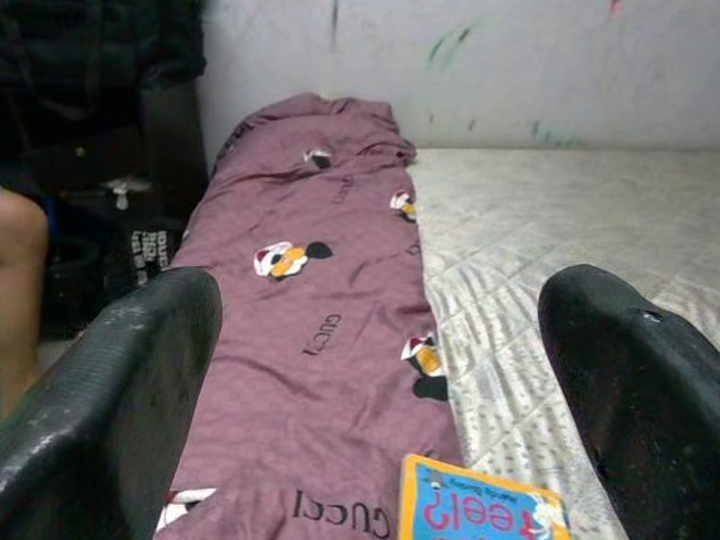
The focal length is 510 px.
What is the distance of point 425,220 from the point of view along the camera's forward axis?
1.047m

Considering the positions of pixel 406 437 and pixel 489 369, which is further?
pixel 489 369

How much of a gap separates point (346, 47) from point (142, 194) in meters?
0.649

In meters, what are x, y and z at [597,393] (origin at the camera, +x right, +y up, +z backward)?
(0.037, -0.020, -0.082)

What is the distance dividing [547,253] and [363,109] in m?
0.669

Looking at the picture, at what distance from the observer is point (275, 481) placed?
45.6 cm

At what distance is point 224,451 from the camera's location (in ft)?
1.731

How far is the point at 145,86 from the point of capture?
1.036m

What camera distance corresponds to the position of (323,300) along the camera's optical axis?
0.770 meters

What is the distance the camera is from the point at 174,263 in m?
0.895

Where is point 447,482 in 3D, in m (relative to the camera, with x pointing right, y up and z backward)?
(0.084, -0.204, -0.493)

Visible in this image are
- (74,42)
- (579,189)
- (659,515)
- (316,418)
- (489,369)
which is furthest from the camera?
(579,189)

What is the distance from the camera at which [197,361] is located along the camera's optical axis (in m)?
0.091

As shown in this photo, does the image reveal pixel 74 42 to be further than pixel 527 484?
Yes

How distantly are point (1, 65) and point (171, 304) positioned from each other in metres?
1.215

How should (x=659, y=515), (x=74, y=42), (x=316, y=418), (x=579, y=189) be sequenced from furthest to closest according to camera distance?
(x=579, y=189)
(x=74, y=42)
(x=316, y=418)
(x=659, y=515)

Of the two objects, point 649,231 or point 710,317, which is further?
point 649,231

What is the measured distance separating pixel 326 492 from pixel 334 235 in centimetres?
55.4

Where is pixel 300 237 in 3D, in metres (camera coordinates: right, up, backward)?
(-0.109, 0.059, -0.933)

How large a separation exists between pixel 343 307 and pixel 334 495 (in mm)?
336

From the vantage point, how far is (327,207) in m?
1.040

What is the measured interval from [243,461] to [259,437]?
38mm

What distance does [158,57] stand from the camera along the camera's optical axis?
1.027 m
